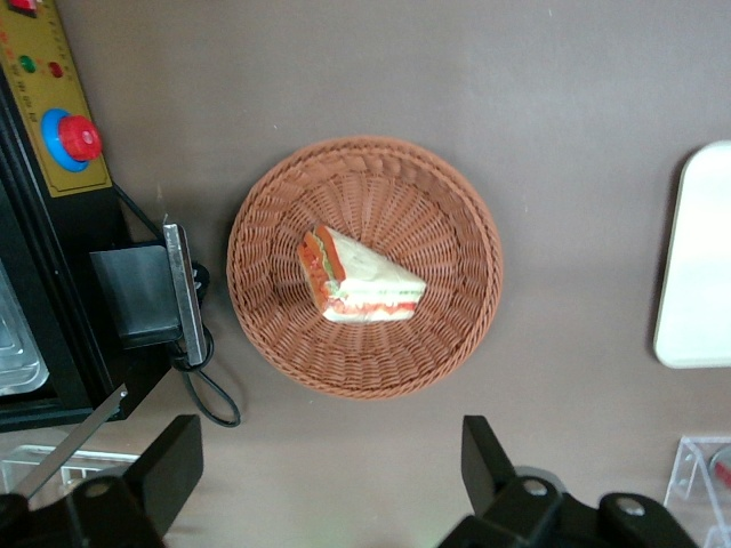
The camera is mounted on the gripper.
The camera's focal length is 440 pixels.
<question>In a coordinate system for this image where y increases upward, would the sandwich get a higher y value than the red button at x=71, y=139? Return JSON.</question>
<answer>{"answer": "no"}</answer>
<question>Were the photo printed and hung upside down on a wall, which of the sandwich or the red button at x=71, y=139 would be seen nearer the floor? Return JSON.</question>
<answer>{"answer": "the red button"}</answer>
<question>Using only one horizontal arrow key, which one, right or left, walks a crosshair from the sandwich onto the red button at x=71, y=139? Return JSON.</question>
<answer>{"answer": "left"}</answer>
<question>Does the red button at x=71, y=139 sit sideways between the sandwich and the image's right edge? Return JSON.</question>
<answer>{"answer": "no"}</answer>
